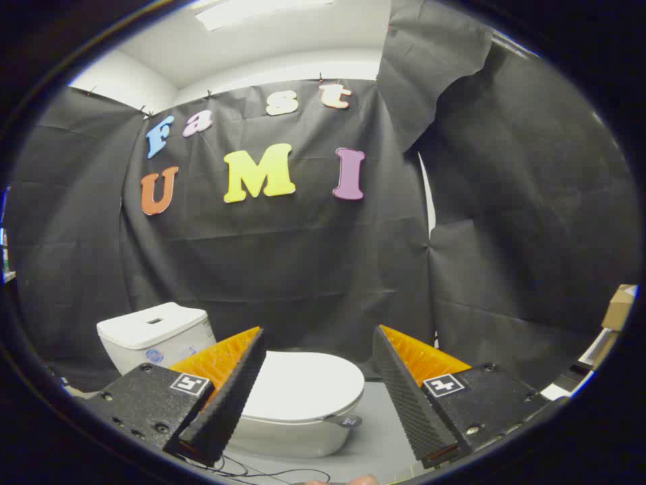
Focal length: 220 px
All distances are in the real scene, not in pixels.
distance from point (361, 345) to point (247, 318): 65 cm
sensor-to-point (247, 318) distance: 110 cm
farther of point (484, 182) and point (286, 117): point (286, 117)
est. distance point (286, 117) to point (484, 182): 108 cm
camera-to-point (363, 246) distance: 106 cm
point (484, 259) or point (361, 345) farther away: point (361, 345)
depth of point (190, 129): 105 cm
